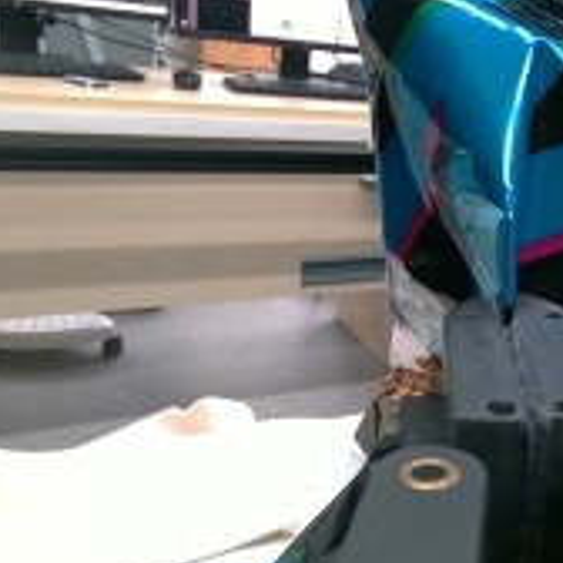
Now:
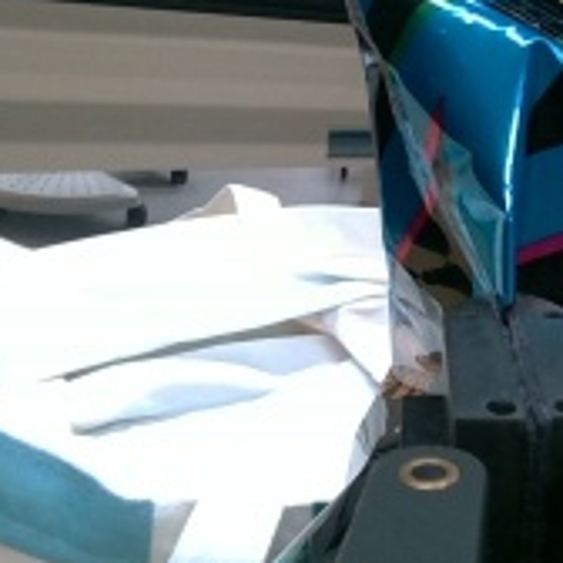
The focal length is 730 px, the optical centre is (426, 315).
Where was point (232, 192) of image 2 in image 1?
[211, 409]
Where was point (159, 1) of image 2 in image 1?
[137, 165]
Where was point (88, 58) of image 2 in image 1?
[68, 209]
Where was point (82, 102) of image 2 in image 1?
[61, 249]
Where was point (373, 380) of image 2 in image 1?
out of view
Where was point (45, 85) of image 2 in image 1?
[25, 236]
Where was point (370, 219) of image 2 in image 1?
[342, 426]
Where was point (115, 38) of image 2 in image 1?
[94, 189]
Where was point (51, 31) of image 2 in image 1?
[32, 186]
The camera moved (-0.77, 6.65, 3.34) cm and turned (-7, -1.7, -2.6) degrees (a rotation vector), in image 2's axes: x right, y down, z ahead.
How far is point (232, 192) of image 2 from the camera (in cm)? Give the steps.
Same point in image 1: (211, 409)
Lens distortion: small
Corrected for the turn = (211, 409) rotated by (7, 1.7, 2.6) degrees = (234, 310)
Shift in y = 310 - 192 = 118 px
Pixels from centre = 310 - 315 = -5 px
Depth = (focal length * move down - pixels from centre * move ahead) / shift = (730 * 6.65 - (-5) * 3.34) / 118 = (4854.5 - (-16.7)) / 118 = 4871.2 / 118 = 41.3 cm
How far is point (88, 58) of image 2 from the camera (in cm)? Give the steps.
Same point in image 1: (68, 209)
Lens distortion: small
Corrected for the turn = (68, 209) rotated by (7, 1.7, 2.6) degrees = (93, 102)
Shift in y = 102 - 58 = 44 px
Pixels from centre = 102 - 315 = -213 px
Depth = (focal length * move down - pixels from centre * move ahead) / shift = (730 * 6.65 - (-213) * 3.34) / 44 = (4854.5 - (-711.42)) / 44 = 5565.92 / 44 = 126.5 cm
